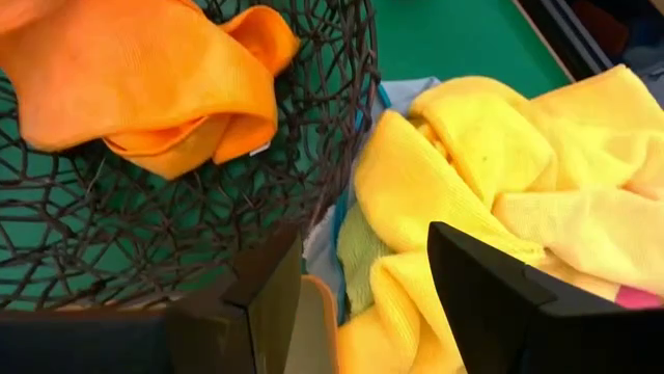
Aligning the TCP with the yellow towels at pixel (x=472, y=170) requires a shift to the right.
To face the orange towel at pixel (x=136, y=77) head-on, the hand should translate 14.8 centimeters to the left and 4.5 centimeters up.
Judging by eye, the orange towel at pixel (x=136, y=77) is 23.5 centimeters from the camera.
The forward distance from the fingertips along the approach axis to the yellow towels at pixel (x=472, y=170) is 10.8 centimeters.
